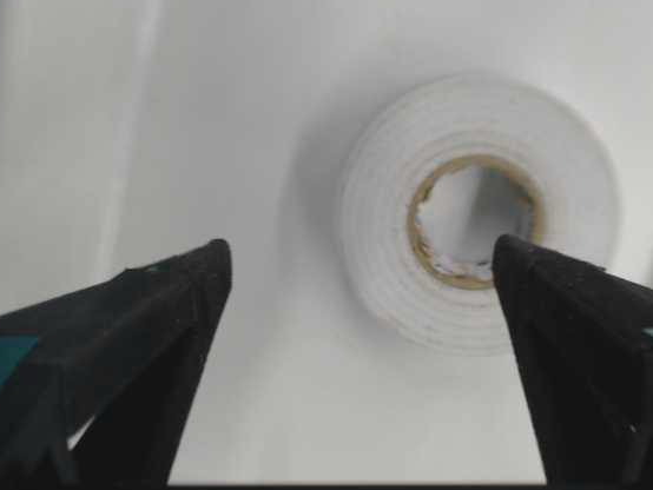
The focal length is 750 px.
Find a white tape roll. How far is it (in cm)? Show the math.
Pixel: (538, 158)
Edge pixels: (366, 304), (573, 113)
Size in pixels = sqrt((573 - 366)**2 + (304 - 113)**2) = 282 px
True size ~ 7.6 cm
Distance = focal length * true size / size in pixels = 750 * 7.6 / 282 = 20.2 cm
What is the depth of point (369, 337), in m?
0.231
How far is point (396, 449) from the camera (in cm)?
23.7
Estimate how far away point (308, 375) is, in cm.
23.5
